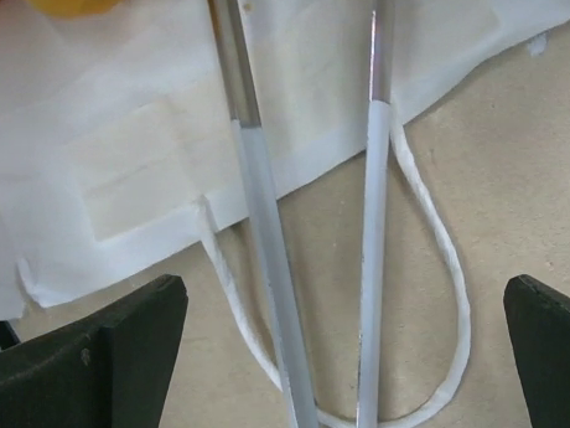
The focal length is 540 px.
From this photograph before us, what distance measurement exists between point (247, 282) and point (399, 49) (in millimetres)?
97

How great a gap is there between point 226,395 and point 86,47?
0.142 m

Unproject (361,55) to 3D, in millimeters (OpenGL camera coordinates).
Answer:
(26, 52, -177)

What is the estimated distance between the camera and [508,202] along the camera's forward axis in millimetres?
161

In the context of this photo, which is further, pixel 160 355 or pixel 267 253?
pixel 267 253

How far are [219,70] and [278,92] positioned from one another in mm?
23

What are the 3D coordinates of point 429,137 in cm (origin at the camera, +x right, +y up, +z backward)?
(4.7, 2.5, -17.0)

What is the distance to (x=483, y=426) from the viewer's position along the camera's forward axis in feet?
0.542

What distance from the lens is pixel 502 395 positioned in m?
0.163

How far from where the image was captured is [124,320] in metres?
0.113

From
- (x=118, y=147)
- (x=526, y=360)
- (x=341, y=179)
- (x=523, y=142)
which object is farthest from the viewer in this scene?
(x=118, y=147)

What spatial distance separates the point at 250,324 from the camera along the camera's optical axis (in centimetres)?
19.7

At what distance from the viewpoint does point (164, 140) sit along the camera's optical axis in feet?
0.676

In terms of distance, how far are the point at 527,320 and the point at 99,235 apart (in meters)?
0.164

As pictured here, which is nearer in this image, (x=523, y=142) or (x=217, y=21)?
(x=523, y=142)

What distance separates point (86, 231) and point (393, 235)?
124mm

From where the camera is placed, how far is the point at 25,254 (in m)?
0.236

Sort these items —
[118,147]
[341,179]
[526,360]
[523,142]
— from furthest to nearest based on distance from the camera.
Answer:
[118,147] > [341,179] > [523,142] > [526,360]

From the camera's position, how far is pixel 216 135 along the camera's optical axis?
19.8 cm

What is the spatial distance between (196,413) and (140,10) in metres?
0.152

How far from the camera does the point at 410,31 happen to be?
17.0cm

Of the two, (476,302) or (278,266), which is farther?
(278,266)

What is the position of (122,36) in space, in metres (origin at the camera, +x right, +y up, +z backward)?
(-0.060, 0.066, -0.209)
